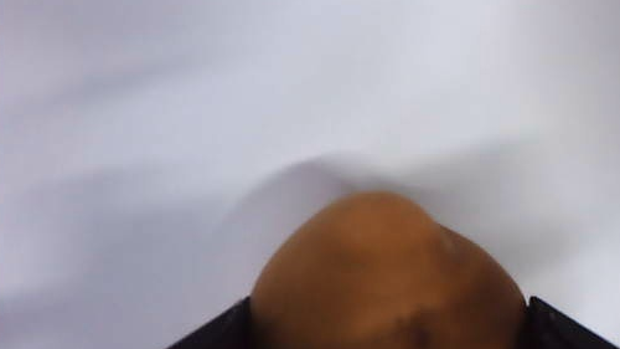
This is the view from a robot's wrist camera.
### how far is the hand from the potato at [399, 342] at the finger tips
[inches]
0.9

